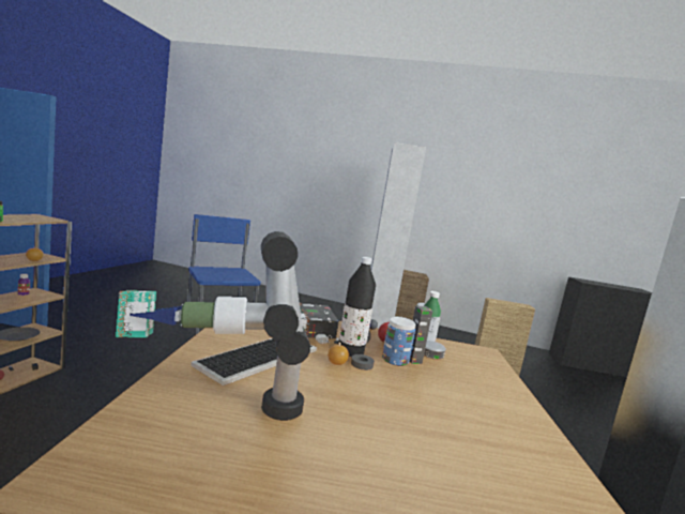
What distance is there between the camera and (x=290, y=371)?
34.69 inches

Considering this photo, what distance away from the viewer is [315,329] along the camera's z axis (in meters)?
1.38

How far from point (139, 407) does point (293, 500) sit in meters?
0.40

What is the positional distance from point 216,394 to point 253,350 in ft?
0.76

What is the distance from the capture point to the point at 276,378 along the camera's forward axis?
89.2 cm

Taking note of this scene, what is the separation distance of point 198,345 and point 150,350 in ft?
5.46

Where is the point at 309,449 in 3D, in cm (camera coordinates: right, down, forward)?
(-6.4, 37.9, 80.3)

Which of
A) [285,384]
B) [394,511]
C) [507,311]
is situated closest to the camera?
[394,511]

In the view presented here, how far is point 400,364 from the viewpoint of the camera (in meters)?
1.26

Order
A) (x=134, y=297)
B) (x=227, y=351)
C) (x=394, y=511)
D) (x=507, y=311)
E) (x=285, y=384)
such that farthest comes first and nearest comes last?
(x=507, y=311)
(x=227, y=351)
(x=285, y=384)
(x=134, y=297)
(x=394, y=511)

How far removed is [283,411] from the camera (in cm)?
87.5

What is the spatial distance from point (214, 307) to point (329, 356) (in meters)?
0.48

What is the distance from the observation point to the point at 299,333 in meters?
0.86

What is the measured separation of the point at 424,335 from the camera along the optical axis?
4.223 feet

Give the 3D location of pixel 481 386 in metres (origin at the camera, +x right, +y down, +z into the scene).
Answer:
(0.414, 0.385, 1.217)

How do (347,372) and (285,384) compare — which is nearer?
(285,384)

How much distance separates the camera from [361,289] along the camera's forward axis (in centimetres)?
124.0

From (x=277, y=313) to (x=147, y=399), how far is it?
358 millimetres

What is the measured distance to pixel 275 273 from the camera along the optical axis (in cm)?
82.5

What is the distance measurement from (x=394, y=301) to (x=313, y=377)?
1854mm

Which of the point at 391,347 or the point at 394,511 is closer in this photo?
the point at 394,511

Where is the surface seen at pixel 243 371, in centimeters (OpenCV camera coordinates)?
(-25.4, 29.2, 104.4)

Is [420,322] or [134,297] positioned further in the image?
[420,322]
